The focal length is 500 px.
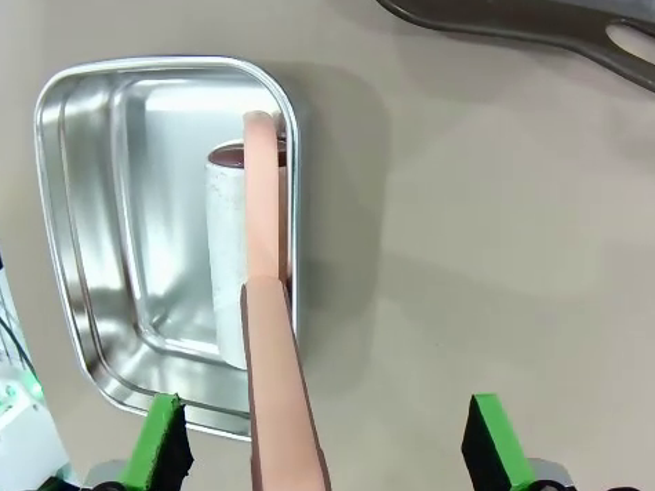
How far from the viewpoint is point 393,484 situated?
1.011ft

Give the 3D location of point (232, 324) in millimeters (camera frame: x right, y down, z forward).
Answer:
(-44, 36, 226)

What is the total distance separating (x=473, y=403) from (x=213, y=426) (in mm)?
162

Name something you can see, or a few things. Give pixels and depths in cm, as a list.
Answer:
- pink handle (286, 410): 12.3 cm

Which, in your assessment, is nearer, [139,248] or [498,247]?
[498,247]

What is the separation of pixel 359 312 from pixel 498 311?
73 mm

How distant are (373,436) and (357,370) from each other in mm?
52

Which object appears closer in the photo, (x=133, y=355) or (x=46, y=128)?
(x=46, y=128)

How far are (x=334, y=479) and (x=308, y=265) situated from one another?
0.534 ft

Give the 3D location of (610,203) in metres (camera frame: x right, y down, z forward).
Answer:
(0.131, -0.021, 0.207)

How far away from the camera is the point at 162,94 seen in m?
0.237

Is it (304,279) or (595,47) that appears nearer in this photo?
(595,47)

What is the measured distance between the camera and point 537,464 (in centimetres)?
9.9

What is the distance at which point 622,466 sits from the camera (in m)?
0.262

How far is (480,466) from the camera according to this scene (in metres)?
0.113

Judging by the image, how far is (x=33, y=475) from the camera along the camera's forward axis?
21.46 inches

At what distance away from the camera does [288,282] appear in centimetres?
20.3

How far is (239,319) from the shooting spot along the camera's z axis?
0.222 meters
